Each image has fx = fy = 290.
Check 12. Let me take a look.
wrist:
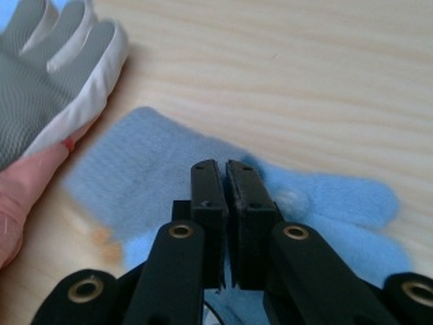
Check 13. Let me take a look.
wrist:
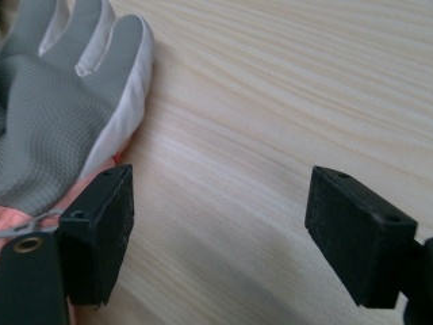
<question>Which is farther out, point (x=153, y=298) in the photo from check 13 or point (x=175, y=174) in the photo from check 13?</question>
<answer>point (x=175, y=174) in the photo from check 13</answer>
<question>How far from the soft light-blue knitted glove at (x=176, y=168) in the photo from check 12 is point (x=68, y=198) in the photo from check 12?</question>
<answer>approximately 5.6 centimeters</answer>
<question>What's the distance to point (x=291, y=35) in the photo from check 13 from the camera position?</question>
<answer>approximately 18.4 centimeters</answer>
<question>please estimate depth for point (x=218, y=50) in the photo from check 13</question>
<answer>approximately 17.9 centimeters</answer>
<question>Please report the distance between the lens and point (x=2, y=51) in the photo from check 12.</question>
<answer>approximately 15.3 centimeters</answer>
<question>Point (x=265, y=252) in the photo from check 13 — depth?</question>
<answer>approximately 12.6 centimeters</answer>
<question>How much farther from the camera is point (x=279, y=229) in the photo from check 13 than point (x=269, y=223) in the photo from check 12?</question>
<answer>5.4 centimeters</answer>
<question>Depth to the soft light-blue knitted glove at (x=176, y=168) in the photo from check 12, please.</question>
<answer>approximately 14.4 centimeters</answer>
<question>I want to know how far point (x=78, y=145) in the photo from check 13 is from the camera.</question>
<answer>approximately 13.3 centimeters</answer>
